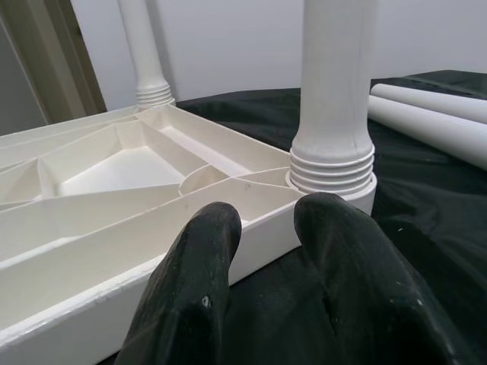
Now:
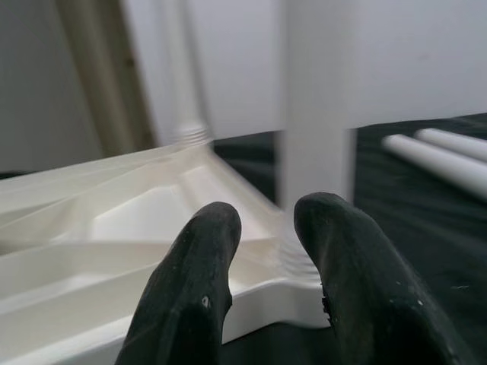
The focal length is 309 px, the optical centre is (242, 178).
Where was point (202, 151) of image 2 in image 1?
[169, 111]
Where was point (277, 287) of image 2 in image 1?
hidden
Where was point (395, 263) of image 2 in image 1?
on the gripper
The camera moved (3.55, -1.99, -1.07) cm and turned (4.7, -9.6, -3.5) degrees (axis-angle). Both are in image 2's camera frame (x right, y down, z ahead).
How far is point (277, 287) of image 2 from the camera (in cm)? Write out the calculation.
Match in image 1: hidden, so can't triangulate
Depth by eye ~ 17.0 cm
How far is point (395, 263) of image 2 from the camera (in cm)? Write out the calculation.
Match in image 1: it moves with the camera, so can't triangulate
Depth by eye ~ 6.1 cm
